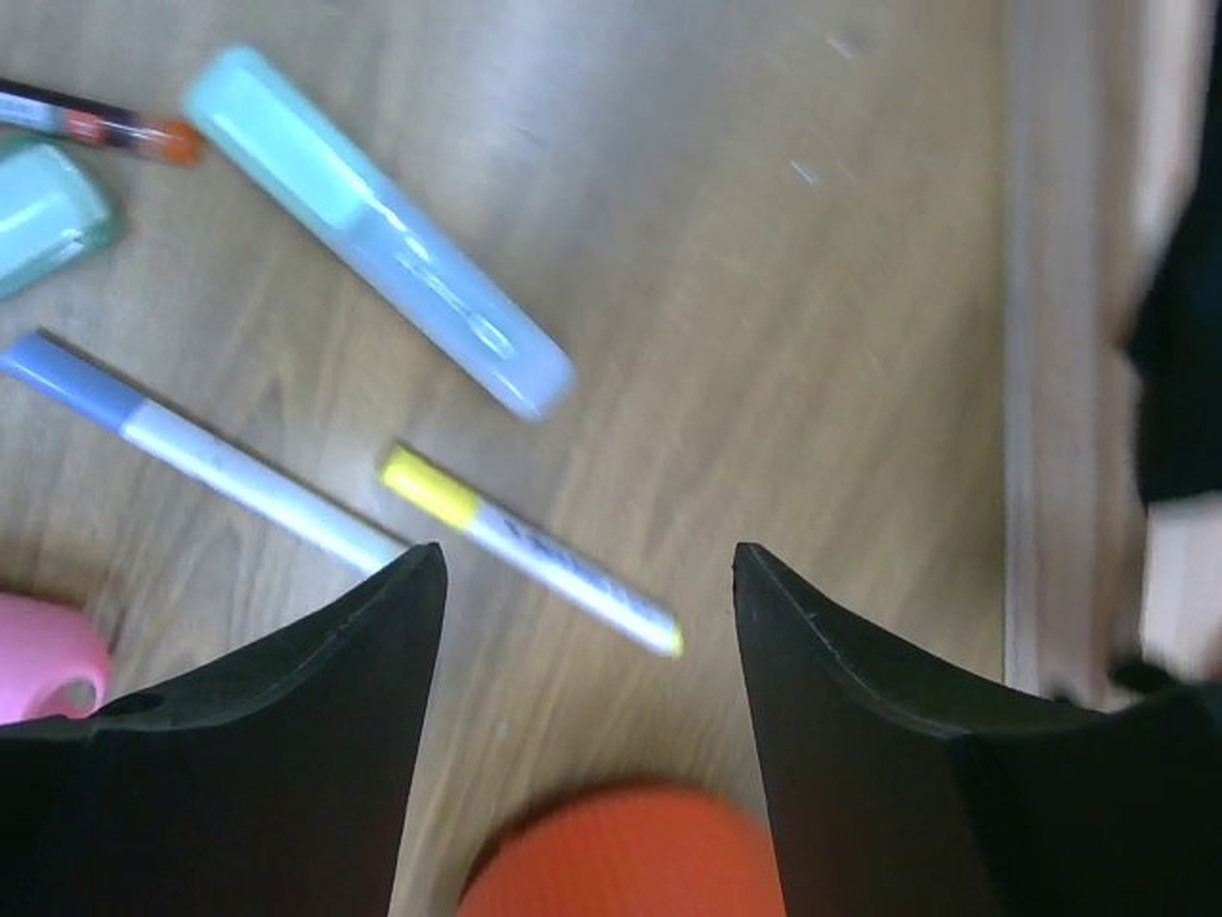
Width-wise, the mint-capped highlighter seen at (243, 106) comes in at 22 millimeters.
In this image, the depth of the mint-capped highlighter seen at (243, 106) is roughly 173 millimeters.
